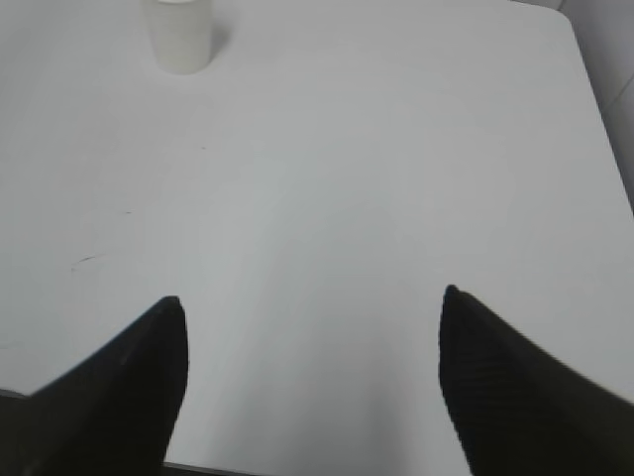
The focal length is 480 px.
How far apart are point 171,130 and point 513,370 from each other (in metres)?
0.40

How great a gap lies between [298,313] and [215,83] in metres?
0.26

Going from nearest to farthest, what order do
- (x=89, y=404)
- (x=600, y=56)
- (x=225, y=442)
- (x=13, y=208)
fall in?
(x=89, y=404)
(x=225, y=442)
(x=13, y=208)
(x=600, y=56)

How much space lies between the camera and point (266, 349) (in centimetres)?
32.5

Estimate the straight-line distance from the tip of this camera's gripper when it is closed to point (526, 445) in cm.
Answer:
5.6

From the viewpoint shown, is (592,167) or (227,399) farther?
(592,167)

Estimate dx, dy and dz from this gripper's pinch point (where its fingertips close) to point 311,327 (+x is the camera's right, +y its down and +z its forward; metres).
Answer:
(-0.004, 0.049, 0.217)

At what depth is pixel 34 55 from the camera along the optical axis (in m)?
0.47

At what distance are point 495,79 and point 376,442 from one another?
40.8cm

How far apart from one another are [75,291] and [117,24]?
1.033 ft

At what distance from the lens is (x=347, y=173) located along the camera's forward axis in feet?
1.41

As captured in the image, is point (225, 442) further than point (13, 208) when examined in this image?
No

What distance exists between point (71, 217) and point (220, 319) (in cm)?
14.1

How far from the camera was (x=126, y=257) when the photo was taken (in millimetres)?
353

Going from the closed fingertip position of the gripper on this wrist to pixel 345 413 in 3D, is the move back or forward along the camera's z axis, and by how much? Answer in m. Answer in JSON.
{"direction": "forward", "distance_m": 0.186}

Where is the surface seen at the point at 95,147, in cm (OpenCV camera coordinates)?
(-18.8, -6.1, 41.2)

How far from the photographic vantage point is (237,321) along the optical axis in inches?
13.16

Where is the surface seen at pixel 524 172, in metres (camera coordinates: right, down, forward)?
(0.192, -0.045, 0.456)

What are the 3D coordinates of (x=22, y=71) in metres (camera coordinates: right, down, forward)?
(-0.276, -0.138, 0.455)

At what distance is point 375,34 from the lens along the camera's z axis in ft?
1.85

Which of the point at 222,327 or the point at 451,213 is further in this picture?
the point at 451,213

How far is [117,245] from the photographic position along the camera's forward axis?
1.174ft

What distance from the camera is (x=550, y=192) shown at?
0.44 m

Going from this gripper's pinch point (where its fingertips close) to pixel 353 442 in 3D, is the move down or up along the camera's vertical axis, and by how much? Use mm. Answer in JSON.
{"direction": "down", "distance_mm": 110}

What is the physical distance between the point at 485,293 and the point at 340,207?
132 mm

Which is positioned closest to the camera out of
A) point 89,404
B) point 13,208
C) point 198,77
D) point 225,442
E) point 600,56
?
point 89,404

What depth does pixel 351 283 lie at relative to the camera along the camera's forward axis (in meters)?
0.36
